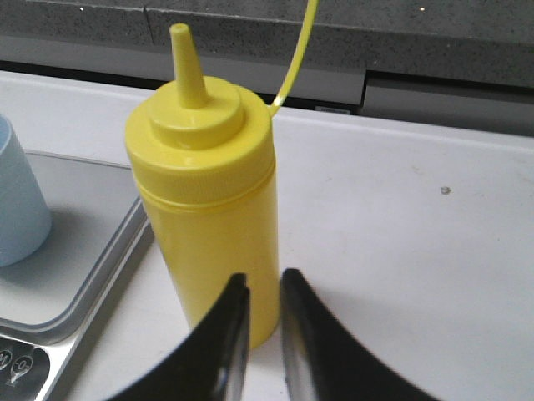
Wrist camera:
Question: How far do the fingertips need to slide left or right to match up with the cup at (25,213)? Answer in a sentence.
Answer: The horizontal offset in the image from the tool tip to the cup at (25,213) is 15.2 centimeters to the left.

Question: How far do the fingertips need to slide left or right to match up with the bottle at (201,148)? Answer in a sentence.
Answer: The horizontal offset in the image from the tool tip to the bottle at (201,148) is 2.7 centimeters to the left.

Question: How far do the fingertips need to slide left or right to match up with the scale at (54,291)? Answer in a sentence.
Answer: The horizontal offset in the image from the tool tip to the scale at (54,291) is 13.6 centimeters to the left.

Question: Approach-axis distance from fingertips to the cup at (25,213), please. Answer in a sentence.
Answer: The approach-axis offset between the TCP and the cup at (25,213) is 13.6 centimeters.

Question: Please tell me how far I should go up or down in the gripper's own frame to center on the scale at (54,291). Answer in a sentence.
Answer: The up/down offset of the scale at (54,291) from the tool axis, in the gripper's frame, is 8.1 centimeters down.

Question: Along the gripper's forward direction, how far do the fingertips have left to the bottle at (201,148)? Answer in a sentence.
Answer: Looking down the gripper's axis, the fingertips are behind the bottle at (201,148) by 5.1 centimeters.

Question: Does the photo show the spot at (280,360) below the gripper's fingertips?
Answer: Yes.

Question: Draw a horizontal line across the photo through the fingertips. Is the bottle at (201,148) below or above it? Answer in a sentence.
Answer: In the photo, the bottle at (201,148) is above the fingertips.

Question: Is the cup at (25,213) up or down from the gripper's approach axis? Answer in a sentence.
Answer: In the tool frame, pointing straight at the cup at (25,213) requires the gripper to move down.

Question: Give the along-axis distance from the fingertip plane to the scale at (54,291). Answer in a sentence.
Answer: Ignoring sideways offset, the scale at (54,291) is ahead of the fingertips along the tool axis by 12.4 centimeters.

